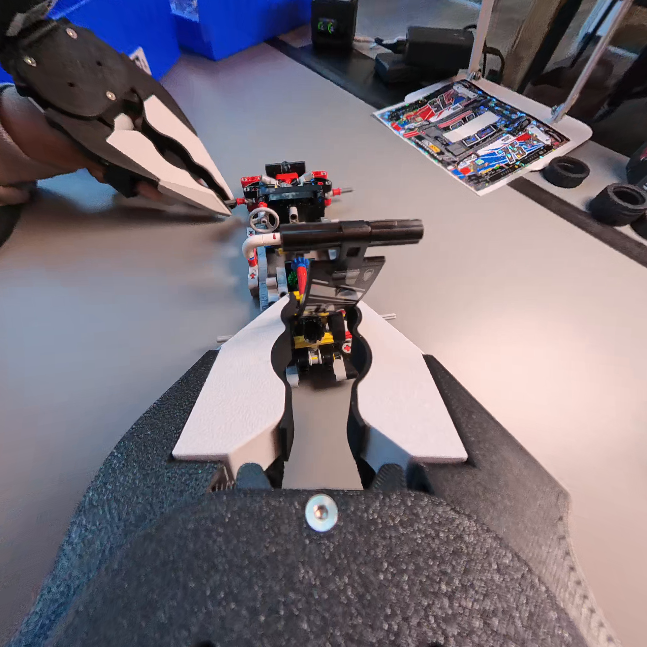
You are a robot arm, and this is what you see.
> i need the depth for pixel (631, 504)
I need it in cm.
The depth is 16.6 cm.
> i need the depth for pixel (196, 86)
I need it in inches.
It's 16.5 in away.
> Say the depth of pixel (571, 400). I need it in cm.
About 19.7 cm.
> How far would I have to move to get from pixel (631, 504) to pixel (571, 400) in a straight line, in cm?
Around 6.4 cm.
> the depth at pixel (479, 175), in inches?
12.7 in from the camera.
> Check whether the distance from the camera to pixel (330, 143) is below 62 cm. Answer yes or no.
yes
